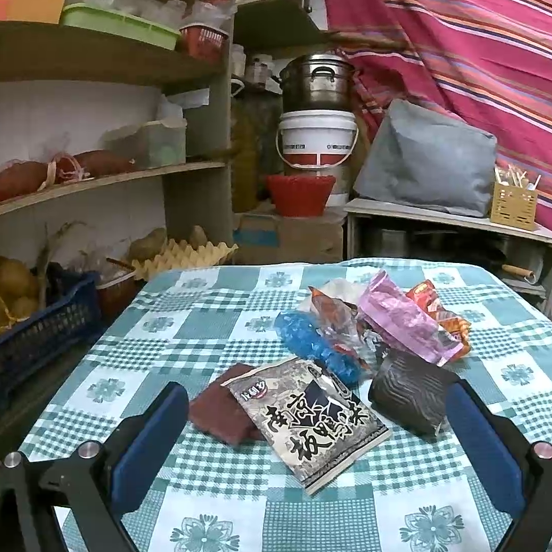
Prompt: To be placed on the pink wrapper, does the grey printed packet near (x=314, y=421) have to go down or up in the frame?
Response: up

Prompt: In the wrist camera image, does the pink wrapper need to be moved right or left to be at the grey printed packet?
Response: left

Prompt: Looking at this image, is the pink wrapper too wide for a gripper whose fingers open to 3 in? Answer yes or no.
Response: no

